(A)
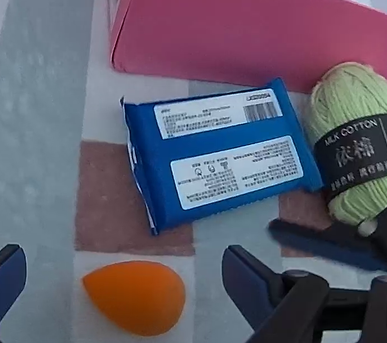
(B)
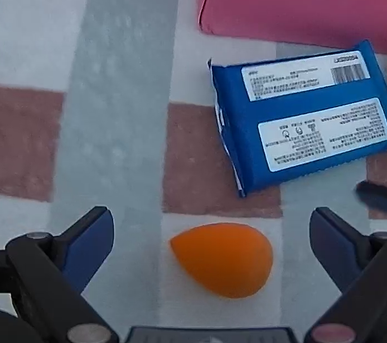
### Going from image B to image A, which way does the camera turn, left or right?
right

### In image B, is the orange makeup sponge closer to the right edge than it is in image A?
yes

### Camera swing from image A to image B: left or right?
left

